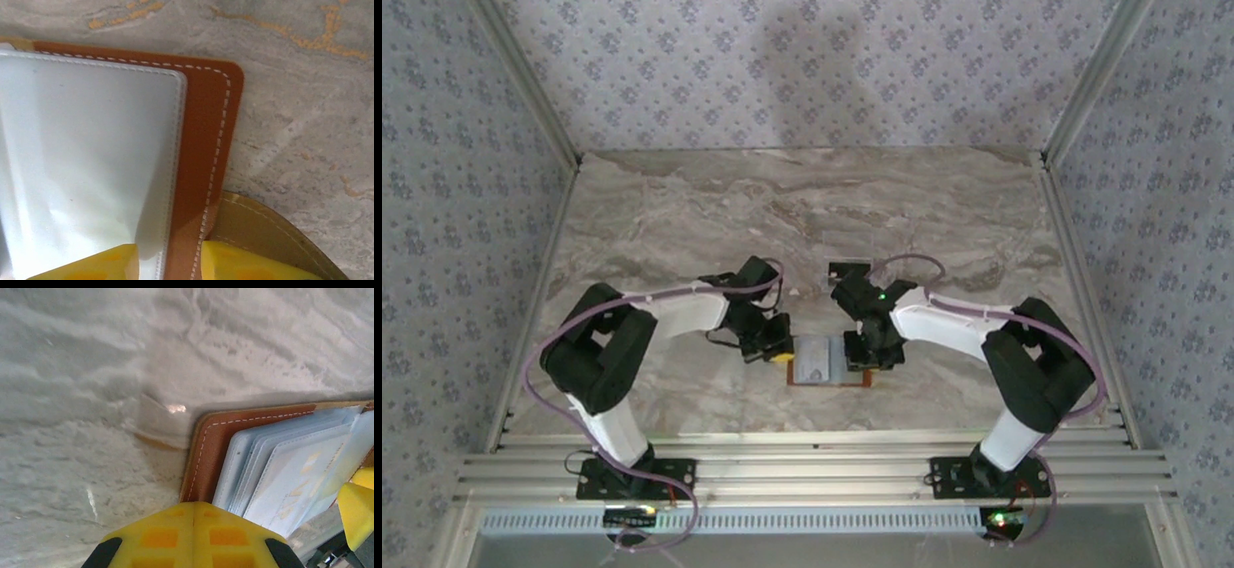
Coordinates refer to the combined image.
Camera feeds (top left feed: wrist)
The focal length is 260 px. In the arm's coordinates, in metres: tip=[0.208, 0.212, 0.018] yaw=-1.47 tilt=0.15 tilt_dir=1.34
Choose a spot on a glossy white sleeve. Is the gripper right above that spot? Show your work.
Glossy white sleeve: pixel (81, 150)
Going straight down, the gripper lands at: (171, 250)
Offset right in the picture: about -0.029 m
Offset up in the picture: about 0.039 m
Picture right, in the arm's axes = (cos(yaw), sin(yaw)) = (cos(-1.47), sin(-1.47)) = (0.101, -0.995)
Picture up, in the arm's axes = (-sin(yaw), cos(yaw)) = (0.995, 0.101)
Move = offset right * picture right + offset up * picture up = -0.029 * (0.101, -0.995) + 0.039 * (0.995, 0.101) = (0.036, 0.033) m
Target = tip + move = (0.208, 0.212) + (0.036, 0.033) = (0.244, 0.245) m
Distance to move = sqrt(0.036^2 + 0.033^2) = 0.049 m
Lined up (within 0.02 m)? 0.049 >= 0.02, so no
